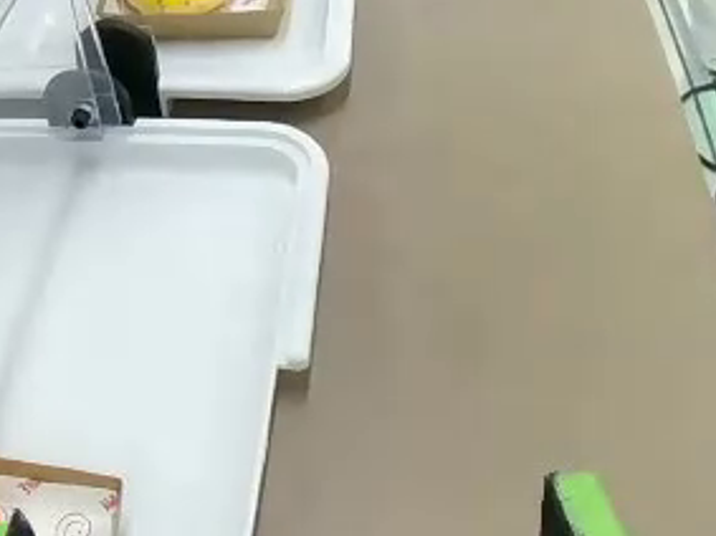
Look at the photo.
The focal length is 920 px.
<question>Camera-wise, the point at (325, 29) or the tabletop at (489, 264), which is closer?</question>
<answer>tabletop at (489, 264)</answer>
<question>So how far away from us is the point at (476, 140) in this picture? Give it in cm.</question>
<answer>63.8</answer>
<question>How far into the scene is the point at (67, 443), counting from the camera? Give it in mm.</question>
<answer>428</answer>
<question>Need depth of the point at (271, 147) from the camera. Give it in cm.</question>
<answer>56.6</answer>
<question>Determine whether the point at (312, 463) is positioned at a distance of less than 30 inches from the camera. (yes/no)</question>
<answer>Yes.</answer>
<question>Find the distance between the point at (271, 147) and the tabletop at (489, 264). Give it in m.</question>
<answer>0.152</answer>
